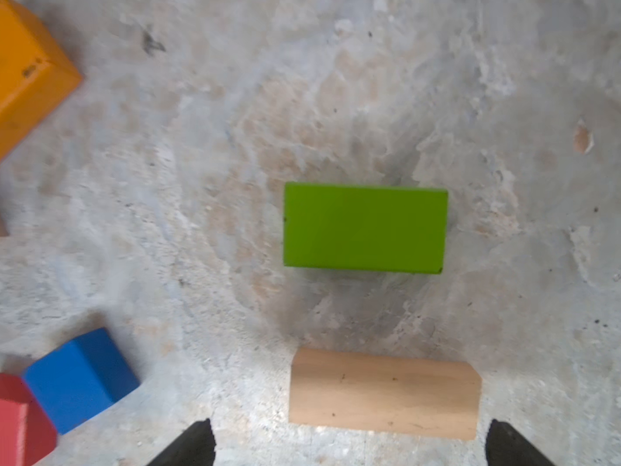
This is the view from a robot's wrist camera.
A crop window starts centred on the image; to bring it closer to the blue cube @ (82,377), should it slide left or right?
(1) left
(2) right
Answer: (1)
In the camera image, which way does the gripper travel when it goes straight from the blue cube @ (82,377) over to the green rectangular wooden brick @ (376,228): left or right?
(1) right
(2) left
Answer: (1)
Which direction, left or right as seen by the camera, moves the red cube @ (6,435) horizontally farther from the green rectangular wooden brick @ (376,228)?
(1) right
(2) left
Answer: (2)
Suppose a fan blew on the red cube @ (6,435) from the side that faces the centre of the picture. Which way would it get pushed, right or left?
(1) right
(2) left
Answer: (2)
